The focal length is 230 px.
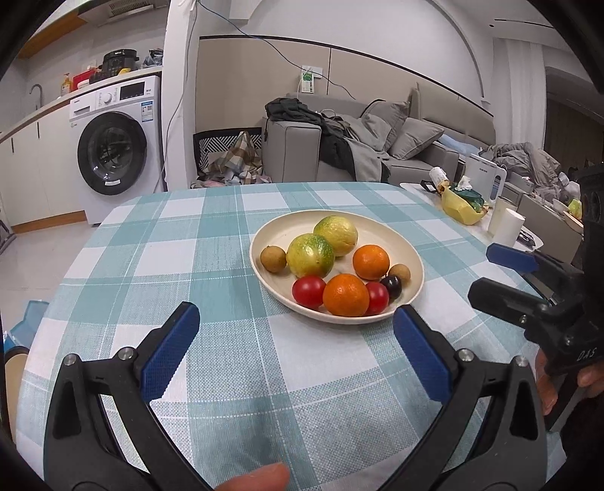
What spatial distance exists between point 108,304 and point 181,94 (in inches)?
54.20

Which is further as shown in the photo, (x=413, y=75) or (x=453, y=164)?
(x=413, y=75)

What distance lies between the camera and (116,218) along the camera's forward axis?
1.150 ft

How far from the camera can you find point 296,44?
1.507 metres

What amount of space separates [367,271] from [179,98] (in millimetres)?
1443

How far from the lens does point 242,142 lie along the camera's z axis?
5.671 ft

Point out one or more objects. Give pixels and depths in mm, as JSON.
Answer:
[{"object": "checked tablecloth", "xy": [211, 272], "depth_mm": 258}, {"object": "plate", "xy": [413, 264], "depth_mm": 256}]

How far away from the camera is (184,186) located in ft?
4.516

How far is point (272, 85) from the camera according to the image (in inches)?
66.19

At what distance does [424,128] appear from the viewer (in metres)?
1.438

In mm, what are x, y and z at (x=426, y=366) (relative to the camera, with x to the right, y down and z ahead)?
(51, 50, 69)

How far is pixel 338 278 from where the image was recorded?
0.193 metres

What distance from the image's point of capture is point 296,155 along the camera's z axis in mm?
1176

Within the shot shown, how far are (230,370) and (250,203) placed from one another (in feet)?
1.059

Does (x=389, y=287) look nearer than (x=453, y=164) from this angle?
Yes

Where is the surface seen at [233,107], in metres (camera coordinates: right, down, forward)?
(-0.529, -1.107, 1.702)

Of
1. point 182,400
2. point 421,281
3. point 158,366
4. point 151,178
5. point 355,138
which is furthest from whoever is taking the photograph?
point 355,138

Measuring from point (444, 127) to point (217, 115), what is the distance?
237.8cm
